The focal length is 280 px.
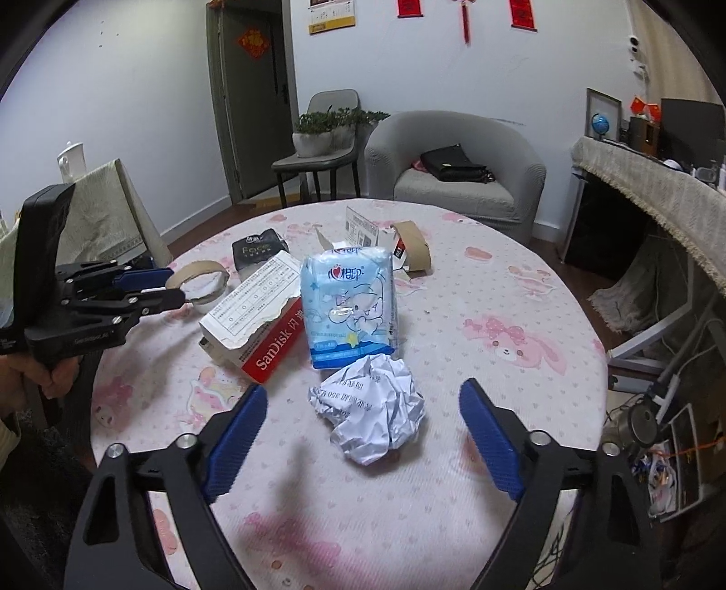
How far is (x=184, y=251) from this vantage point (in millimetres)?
1595

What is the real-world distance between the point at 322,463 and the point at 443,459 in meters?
0.064

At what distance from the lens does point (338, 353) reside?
0.163 metres

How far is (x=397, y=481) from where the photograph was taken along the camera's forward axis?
0.119 meters

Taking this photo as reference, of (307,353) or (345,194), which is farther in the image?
(345,194)

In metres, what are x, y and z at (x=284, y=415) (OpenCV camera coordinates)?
(-0.047, 0.065, 0.153)

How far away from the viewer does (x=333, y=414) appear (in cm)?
12.3

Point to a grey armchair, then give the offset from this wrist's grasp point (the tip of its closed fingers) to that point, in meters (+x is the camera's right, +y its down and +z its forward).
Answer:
[454,182], offset (0.387, -0.563, 0.924)

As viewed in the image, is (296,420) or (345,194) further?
(345,194)

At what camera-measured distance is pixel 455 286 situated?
0.240 metres

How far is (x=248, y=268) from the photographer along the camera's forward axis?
251 millimetres

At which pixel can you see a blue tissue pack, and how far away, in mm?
(350,304), 166 mm

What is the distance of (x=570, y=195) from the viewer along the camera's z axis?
1098mm

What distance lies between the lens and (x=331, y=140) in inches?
53.58

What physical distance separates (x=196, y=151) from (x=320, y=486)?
2.458 meters

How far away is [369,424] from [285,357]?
3.70 inches

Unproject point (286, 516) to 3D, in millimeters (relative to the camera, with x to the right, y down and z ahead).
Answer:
(-38, 103, 105)

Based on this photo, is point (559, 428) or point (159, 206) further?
point (159, 206)

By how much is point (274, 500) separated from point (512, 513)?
0.121 m

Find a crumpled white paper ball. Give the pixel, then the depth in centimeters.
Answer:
(370, 409), 12.0 centimeters
